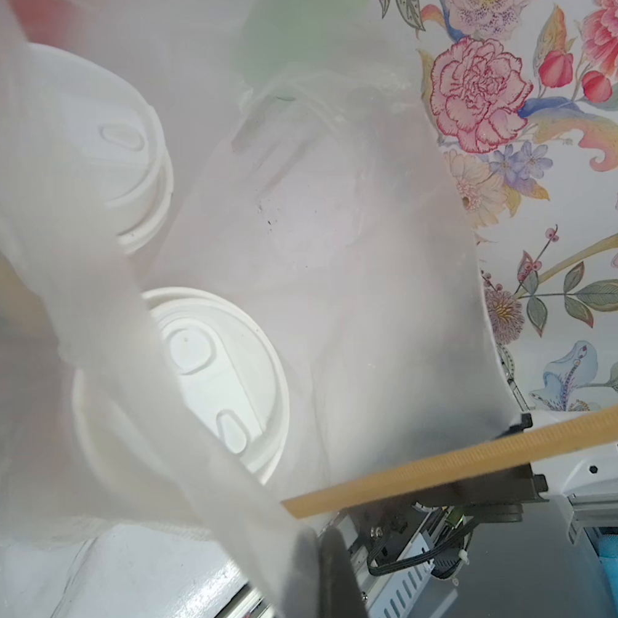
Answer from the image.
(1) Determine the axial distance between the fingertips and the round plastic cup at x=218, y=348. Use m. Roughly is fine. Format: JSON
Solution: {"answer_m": 0.07}
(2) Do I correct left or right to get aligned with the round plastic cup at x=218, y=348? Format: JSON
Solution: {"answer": "left"}
